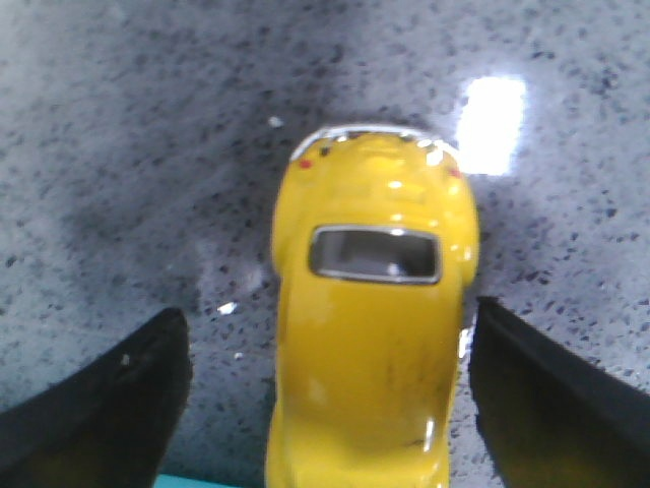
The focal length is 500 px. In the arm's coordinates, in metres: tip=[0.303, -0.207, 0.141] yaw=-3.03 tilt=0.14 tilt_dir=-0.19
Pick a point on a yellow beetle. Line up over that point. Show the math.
Yellow beetle: pixel (376, 236)
Where the gripper would land: (324, 366)
Gap right in the picture ≈ 0.010 m
Gap up in the picture ≈ 0.037 m
Picture right, in the arm's axes = (cos(yaw), sin(yaw)) = (cos(-3.03), sin(-3.03)) = (-0.994, -0.111)
Picture up, in the arm's axes = (-sin(yaw), cos(yaw)) = (0.111, -0.994)
Move = gap right × picture right + gap up × picture up = 0.010 × (-0.994, -0.111) + 0.037 × (0.111, -0.994) = (-0.006, -0.038) m
Goal = tip + move = (0.303, -0.207) + (-0.006, -0.038) = (0.297, -0.245) m
Distance to move = √((-0.006)² + (-0.038)²) = 0.038 m
Lined up already (within 0.02 m)? 0.038 ≥ 0.02, so no
